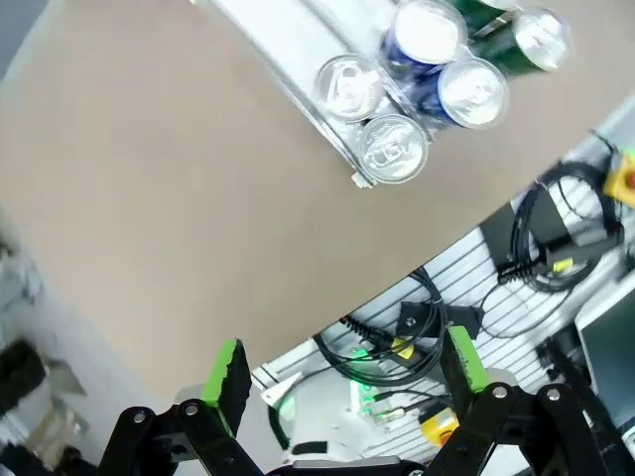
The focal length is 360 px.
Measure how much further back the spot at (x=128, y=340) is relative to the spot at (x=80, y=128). 4 inches
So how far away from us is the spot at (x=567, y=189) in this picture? 20 inches
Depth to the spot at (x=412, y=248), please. 16 inches
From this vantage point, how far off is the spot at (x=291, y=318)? 18 inches
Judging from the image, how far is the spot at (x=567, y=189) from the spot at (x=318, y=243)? 17 inches
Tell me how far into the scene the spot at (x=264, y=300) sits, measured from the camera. 18 inches
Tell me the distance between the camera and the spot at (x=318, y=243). 16 inches
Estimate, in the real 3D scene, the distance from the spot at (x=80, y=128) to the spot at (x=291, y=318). 15 inches
